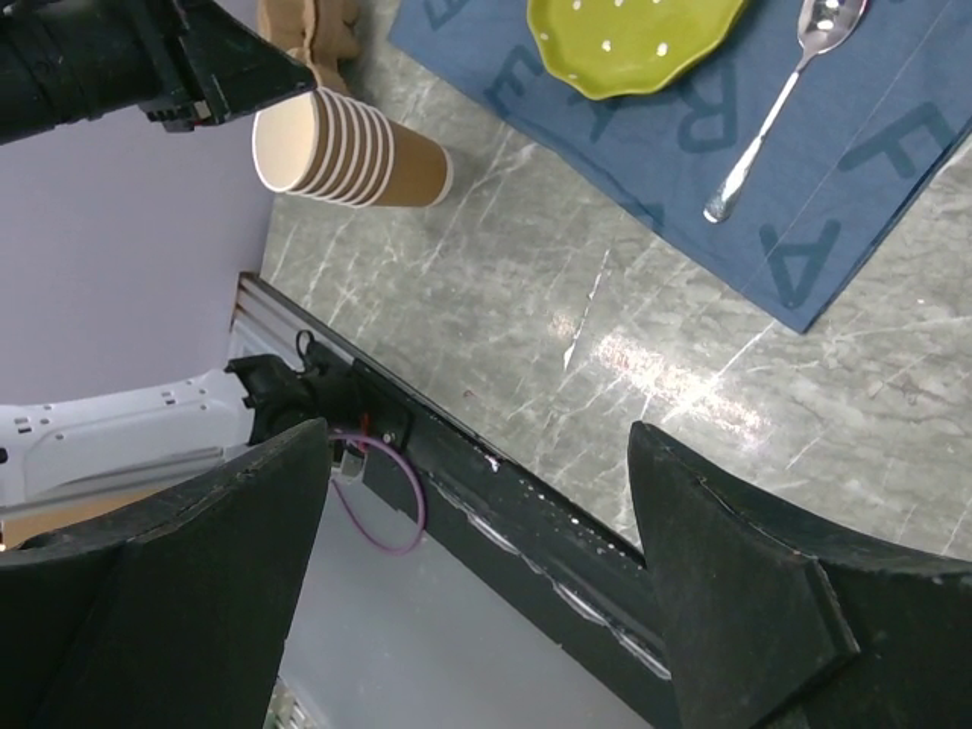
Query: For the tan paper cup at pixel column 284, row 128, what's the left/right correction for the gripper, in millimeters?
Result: Left by 170 millimeters.
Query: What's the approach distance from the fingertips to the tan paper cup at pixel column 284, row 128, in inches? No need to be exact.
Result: 15 inches.
